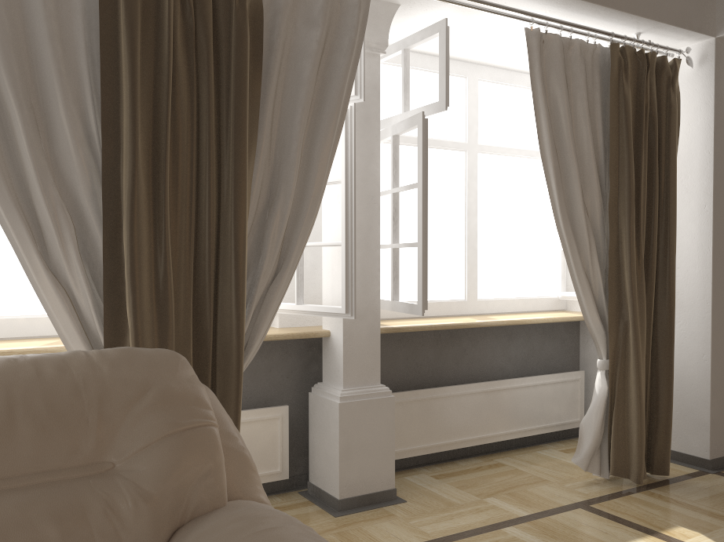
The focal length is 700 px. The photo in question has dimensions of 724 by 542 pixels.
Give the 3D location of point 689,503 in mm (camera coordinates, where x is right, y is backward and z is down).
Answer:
(1515, -3186, 1078)

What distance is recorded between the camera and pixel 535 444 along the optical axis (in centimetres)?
423

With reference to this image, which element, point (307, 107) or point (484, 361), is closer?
point (307, 107)

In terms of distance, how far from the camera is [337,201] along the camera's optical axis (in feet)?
10.4

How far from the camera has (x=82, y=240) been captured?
2.30 meters

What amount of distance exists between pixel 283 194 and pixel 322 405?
111 cm

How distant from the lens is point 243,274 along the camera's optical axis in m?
2.40

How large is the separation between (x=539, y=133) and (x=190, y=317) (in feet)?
6.12

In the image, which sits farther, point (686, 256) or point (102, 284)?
point (686, 256)

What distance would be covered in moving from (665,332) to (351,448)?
177 centimetres

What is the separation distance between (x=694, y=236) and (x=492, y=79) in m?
1.47

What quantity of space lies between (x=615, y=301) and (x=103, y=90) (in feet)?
8.29

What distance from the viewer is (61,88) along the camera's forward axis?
86.2 inches

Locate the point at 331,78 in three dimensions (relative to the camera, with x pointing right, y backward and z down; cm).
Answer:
(-12, -272, -75)

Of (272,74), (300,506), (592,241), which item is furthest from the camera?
(592,241)

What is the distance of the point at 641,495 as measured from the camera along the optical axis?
3.31 m

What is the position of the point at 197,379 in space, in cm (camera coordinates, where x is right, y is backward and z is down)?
(-42, -179, 28)

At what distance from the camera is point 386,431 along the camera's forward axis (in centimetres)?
322

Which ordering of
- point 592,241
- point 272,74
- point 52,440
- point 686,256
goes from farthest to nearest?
point 686,256 > point 592,241 > point 272,74 > point 52,440

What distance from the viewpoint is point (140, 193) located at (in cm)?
221

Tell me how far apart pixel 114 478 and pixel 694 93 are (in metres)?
3.53

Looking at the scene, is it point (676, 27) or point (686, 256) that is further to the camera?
point (686, 256)

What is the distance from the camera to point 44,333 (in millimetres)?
2954
